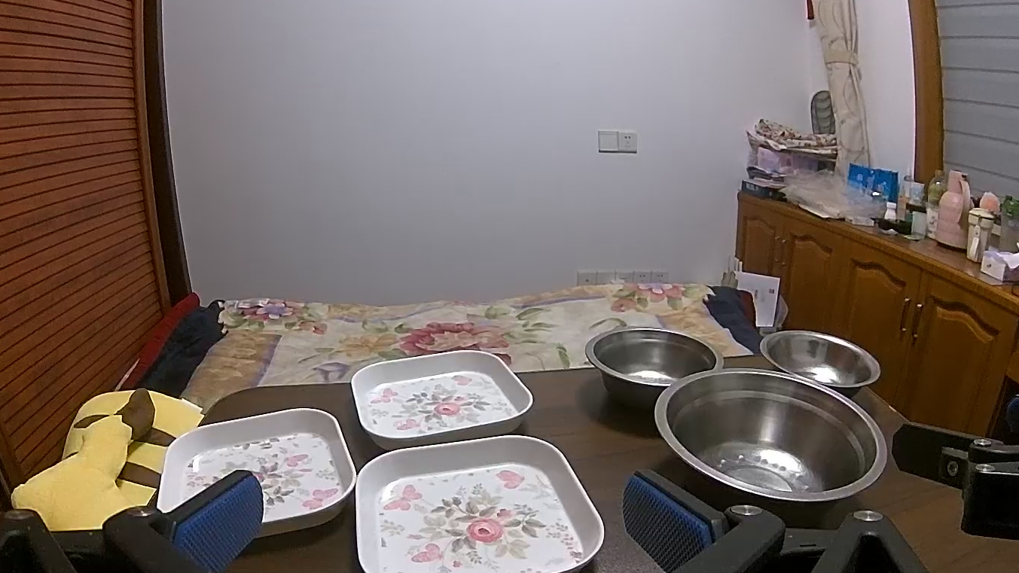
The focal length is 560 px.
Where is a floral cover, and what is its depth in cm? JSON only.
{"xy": [277, 342], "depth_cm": 132.0}
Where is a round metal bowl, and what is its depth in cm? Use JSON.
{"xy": [821, 358], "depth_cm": 49.5}
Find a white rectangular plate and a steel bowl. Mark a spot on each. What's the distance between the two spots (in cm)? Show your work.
White rectangular plate: at (478, 519), depth ≈ 35.9 cm
Steel bowl: at (641, 358), depth ≈ 53.7 cm
Difference in the image plane ≈ 20.0 cm
Depth difference = 53.7 − 35.9 = 17.8 cm
Straight-line distance = √(difference in the image plane² + depth difference²) = √(20.0² + 17.8²) = 26.8 cm
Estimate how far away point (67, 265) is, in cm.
87.3
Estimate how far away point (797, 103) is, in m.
2.007
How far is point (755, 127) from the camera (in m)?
2.053
